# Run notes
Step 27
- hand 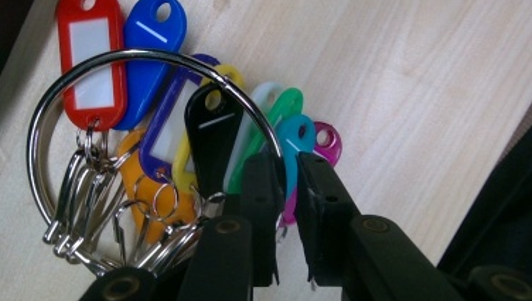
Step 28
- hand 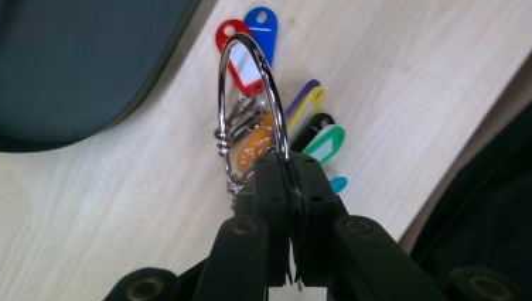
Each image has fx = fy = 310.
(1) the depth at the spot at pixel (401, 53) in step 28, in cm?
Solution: 21
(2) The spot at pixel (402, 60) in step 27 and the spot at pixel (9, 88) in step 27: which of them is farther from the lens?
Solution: spot at pixel (402, 60) in step 27
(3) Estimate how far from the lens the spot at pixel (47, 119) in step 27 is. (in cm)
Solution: 10
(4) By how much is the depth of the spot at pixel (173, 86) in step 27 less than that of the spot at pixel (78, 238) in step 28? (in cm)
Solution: 9
